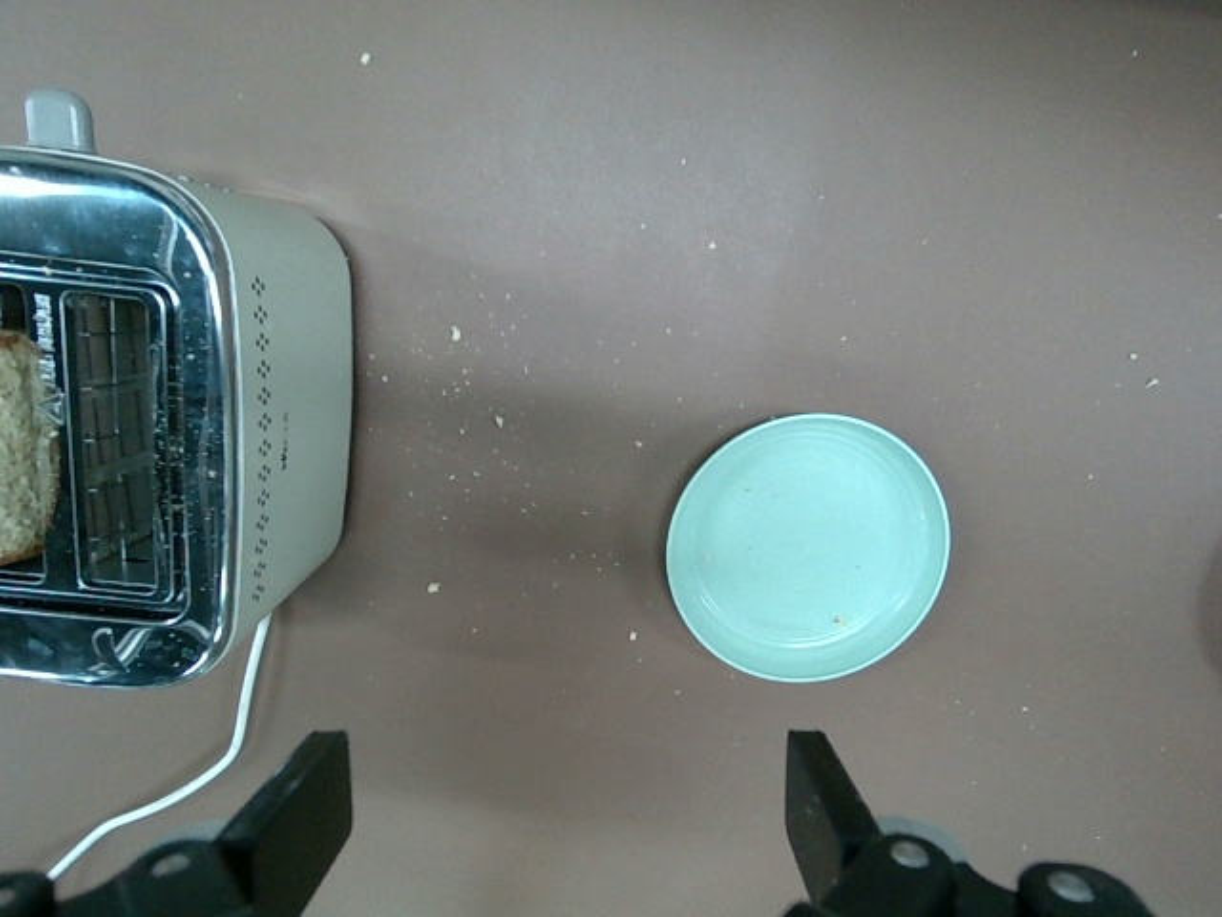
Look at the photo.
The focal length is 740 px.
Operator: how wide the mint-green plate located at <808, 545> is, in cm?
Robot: 19.8 cm
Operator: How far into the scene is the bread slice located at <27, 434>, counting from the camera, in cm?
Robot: 33.1 cm
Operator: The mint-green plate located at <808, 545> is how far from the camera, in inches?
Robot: 20.9 in
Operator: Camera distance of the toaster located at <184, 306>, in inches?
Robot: 12.4 in
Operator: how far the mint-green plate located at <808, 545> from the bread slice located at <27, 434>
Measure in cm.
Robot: 45.6 cm
